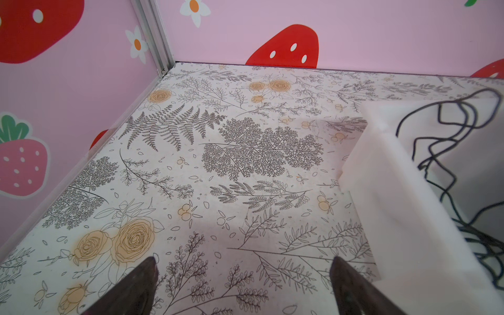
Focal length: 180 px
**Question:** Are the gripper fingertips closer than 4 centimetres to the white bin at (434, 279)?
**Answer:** no

